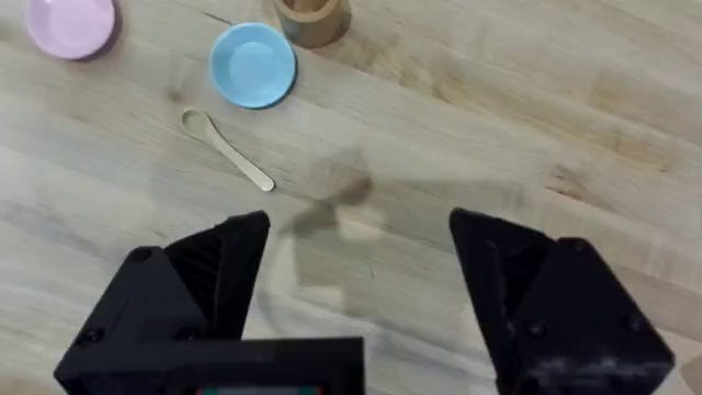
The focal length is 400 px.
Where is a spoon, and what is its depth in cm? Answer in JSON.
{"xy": [228, 148], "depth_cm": 38.0}
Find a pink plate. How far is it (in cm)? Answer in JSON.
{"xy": [71, 25], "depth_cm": 37.1}
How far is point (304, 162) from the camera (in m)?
0.39
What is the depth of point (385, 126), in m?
0.39
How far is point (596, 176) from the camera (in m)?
0.40
